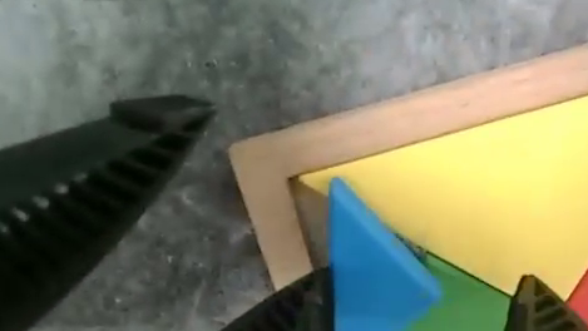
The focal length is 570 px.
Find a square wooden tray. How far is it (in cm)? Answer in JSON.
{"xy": [266, 161], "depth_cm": 12.9}
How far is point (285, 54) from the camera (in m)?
0.129
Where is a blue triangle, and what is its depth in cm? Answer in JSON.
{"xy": [384, 286], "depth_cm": 12.4}
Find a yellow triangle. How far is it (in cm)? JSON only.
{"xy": [512, 197], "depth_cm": 13.1}
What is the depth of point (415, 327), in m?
0.137
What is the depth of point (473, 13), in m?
0.129
